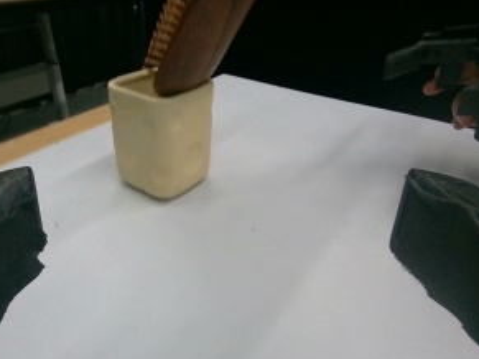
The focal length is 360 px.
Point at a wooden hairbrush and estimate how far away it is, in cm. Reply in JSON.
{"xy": [199, 22], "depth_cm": 26.8}
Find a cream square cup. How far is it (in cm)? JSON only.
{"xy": [163, 124], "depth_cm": 31.4}
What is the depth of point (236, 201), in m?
0.373
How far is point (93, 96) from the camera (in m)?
2.412
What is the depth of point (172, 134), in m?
0.322
